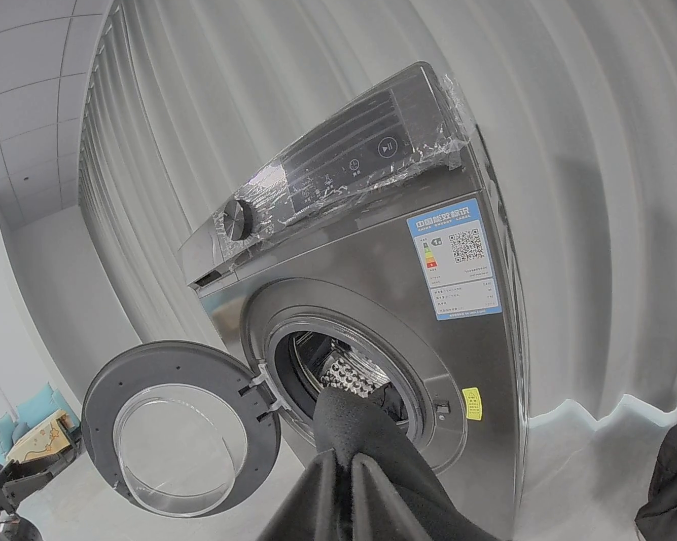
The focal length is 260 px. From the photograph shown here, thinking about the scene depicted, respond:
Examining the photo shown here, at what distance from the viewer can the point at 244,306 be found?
18.34 inches

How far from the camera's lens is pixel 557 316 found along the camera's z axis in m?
0.545

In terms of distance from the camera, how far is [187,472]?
0.422 m

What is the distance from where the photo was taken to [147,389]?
1.381 ft

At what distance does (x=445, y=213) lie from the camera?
22.7cm

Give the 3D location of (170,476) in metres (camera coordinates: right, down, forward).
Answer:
(-0.384, 0.445, 0.407)

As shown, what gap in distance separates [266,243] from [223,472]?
486mm

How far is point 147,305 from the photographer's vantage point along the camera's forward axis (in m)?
2.214

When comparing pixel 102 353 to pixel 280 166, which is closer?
pixel 280 166

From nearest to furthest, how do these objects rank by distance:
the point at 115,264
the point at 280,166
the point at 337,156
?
the point at 337,156
the point at 280,166
the point at 115,264

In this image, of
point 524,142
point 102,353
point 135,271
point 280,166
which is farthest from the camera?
point 102,353

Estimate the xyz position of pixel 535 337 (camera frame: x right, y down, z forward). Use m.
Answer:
(0.506, 0.152, 0.562)

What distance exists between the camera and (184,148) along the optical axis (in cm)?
102.8

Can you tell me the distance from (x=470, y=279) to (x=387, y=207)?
105mm

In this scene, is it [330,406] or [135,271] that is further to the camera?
[135,271]

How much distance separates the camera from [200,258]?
0.482 meters

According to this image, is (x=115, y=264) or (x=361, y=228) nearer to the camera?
(x=361, y=228)

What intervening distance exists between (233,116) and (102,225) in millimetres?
2659

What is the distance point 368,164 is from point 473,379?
0.842 ft

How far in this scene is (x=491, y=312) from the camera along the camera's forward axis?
0.758 feet

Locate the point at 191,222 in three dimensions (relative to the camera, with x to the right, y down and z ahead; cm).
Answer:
(-71.2, -25.3, 119.4)

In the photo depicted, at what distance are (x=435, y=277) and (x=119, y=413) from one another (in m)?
0.632

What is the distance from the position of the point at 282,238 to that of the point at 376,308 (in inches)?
5.89
